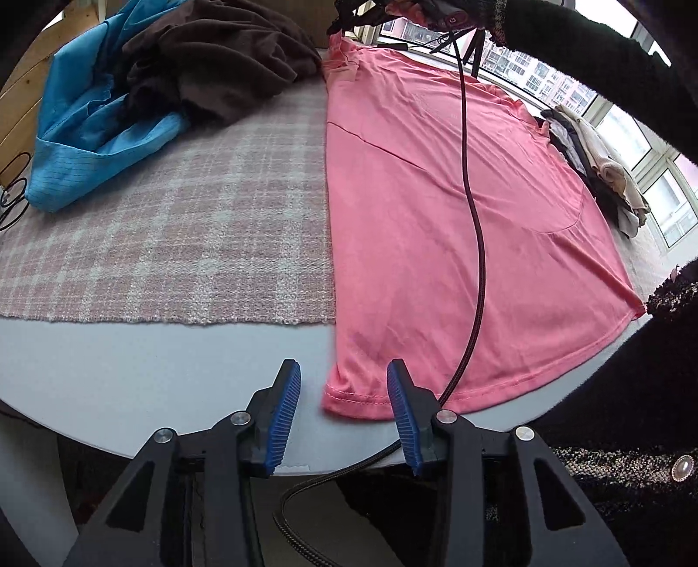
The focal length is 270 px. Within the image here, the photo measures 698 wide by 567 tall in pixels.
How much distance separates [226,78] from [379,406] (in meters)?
0.304

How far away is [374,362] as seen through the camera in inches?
5.58

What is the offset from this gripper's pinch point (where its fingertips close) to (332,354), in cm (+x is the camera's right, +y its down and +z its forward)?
(-0.7, -0.3, 1.3)

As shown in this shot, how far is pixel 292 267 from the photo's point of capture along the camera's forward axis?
0.160 metres

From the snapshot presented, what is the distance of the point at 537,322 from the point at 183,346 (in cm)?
24.5

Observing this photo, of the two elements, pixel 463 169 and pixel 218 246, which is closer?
pixel 218 246

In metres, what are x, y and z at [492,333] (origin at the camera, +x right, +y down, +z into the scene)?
(0.099, 0.026, 0.161)

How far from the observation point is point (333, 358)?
14.3cm

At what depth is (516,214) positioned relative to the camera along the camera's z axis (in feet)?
0.708

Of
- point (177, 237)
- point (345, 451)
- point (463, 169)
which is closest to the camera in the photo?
point (345, 451)

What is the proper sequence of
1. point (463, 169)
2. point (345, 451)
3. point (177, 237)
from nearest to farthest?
point (345, 451) → point (177, 237) → point (463, 169)

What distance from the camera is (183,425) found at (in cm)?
11.2

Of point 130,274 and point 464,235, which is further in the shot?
point 464,235

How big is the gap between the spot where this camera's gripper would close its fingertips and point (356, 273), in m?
0.058

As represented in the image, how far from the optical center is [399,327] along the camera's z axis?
0.153 m

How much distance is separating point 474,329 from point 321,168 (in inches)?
6.57

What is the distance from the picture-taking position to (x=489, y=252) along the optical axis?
0.187 m

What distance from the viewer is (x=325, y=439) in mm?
123

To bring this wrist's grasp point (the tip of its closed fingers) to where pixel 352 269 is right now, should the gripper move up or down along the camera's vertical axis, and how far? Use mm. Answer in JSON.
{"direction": "up", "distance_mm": 51}

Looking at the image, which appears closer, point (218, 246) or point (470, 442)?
point (470, 442)

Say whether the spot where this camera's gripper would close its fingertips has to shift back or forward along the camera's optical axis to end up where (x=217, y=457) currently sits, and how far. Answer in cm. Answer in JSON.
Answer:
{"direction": "back", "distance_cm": 7.4}

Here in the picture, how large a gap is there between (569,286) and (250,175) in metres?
0.306

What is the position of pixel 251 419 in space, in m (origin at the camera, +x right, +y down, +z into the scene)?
(-0.029, 0.039, 0.074)

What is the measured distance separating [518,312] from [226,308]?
0.199m

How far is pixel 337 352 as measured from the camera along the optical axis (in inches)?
5.55

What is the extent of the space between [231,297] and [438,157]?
22.6 cm

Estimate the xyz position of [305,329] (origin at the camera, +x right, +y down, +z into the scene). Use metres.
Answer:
(-0.022, 0.019, 0.147)
